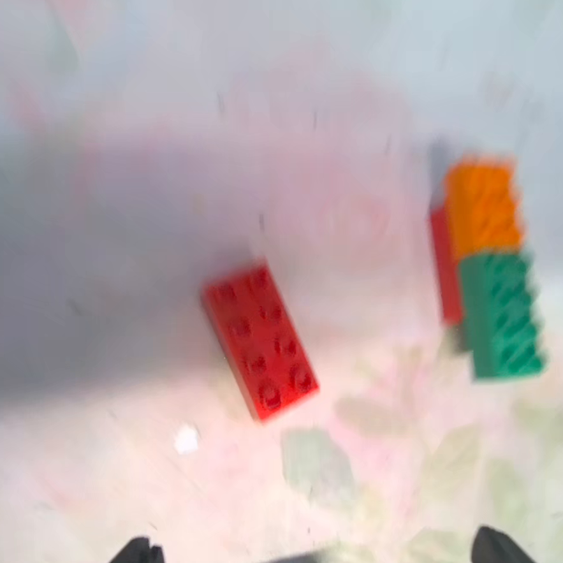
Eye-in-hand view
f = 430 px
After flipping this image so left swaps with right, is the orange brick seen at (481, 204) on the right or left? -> left
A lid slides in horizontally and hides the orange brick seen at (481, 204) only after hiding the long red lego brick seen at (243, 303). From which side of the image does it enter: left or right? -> left
